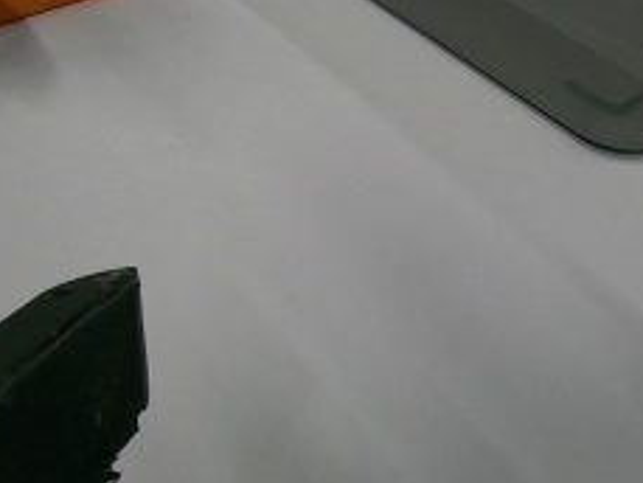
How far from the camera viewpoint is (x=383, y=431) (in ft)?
0.463

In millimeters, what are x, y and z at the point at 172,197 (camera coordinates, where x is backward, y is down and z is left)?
(-191, -13, 45)

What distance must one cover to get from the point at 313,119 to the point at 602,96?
100mm

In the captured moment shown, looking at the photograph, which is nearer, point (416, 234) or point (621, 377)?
point (621, 377)

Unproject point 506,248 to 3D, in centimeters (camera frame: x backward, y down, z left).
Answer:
(-16.9, 0.2, -5.3)

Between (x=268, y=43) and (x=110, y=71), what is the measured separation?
5.8 centimetres

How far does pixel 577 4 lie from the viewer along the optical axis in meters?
0.236

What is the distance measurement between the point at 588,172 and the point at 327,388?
0.347ft

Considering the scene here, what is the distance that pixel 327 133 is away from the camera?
0.665ft

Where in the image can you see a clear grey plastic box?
[630, 1]

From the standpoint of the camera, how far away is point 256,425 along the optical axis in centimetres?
14.5

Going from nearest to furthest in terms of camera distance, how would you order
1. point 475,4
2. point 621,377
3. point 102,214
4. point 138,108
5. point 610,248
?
point 621,377 < point 610,248 < point 102,214 < point 138,108 < point 475,4

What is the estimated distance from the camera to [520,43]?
0.223 meters

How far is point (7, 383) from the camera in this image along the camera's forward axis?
0.209 feet

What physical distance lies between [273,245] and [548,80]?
115mm

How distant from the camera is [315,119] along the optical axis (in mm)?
207

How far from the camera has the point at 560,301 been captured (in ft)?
0.514

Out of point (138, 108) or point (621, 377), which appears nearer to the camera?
point (621, 377)
